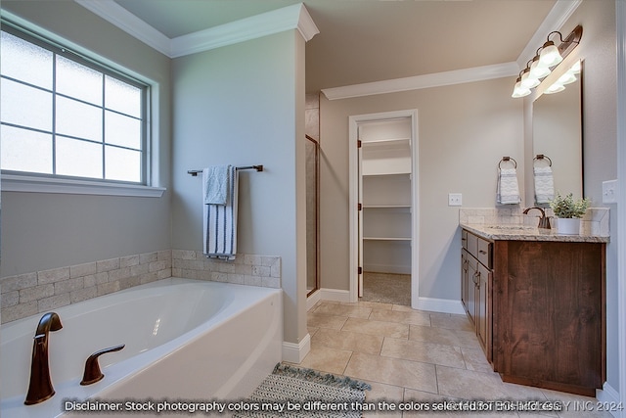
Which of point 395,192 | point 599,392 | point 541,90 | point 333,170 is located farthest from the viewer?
point 395,192

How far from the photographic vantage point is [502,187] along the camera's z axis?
2537 mm

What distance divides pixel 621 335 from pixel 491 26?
2107 mm

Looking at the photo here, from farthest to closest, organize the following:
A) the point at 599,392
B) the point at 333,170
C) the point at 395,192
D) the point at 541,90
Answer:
the point at 395,192 → the point at 333,170 → the point at 541,90 → the point at 599,392

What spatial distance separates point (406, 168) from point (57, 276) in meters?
4.06

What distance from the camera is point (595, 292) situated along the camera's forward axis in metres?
1.50

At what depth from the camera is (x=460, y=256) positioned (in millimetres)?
2758

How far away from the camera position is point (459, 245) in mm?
2752

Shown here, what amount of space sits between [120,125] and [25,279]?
114 cm

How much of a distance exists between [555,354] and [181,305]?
2.32 metres

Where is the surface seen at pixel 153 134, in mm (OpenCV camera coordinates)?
(-1278, -594, 2191)

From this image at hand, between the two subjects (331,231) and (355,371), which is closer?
(355,371)

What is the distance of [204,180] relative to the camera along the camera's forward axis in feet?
6.70

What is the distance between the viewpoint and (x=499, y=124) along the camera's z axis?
8.63 ft

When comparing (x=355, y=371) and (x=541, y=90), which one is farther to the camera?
(x=541, y=90)

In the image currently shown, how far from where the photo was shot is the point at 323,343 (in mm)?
2156

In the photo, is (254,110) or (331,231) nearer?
(254,110)

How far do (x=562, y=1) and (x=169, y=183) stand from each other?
3066mm

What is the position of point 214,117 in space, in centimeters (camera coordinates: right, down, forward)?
(-76, -70, 212)

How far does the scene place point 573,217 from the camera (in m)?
1.65

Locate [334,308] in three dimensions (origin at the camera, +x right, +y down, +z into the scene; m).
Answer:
(0.22, 1.05, 2.90)

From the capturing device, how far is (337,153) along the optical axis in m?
3.15

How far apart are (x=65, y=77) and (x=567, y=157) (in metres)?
3.32
